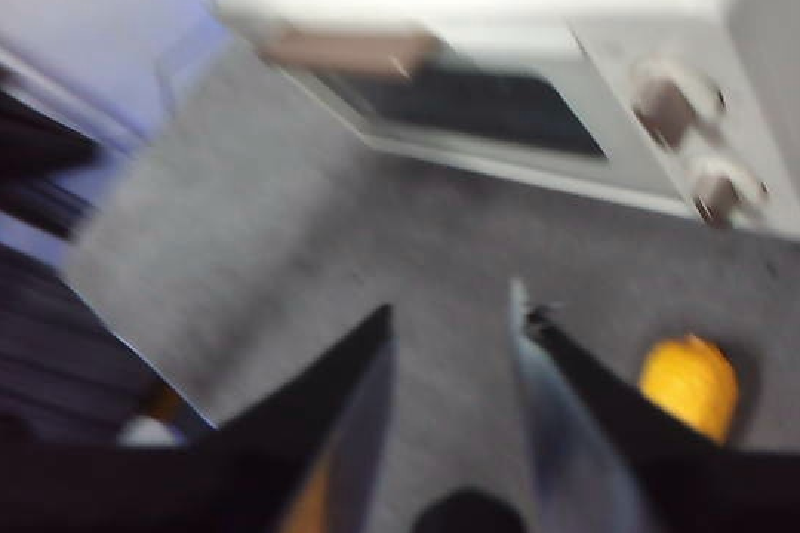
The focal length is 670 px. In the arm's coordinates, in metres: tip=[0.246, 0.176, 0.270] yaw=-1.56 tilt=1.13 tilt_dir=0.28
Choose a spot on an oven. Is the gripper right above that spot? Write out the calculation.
Oven: at (566, 33)
Where the gripper would land: below the picture
Error right in the picture ~ 0.016 m
Error up in the picture ~ 0.153 m
Picture right, in the arm's axes = (cos(yaw), sin(yaw)) = (cos(-1.56), sin(-1.56)) = (0.011, -1.000)
Picture up, in the arm's axes = (-sin(yaw), cos(yaw)) = (1.000, 0.011)
Move = error right * picture right + error up * picture up = 0.016 * (0.011, -1.000) + 0.153 * (1.000, 0.011) = (0.153, -0.014) m
Target = tip + move = (0.246, 0.176) + (0.153, -0.014) = (0.399, 0.162) m
Distance to move = sqrt(0.153**2 + (-0.014)**2) = 0.154 m
Lined up (within 0.02 m)? 0.154 >= 0.02, so no
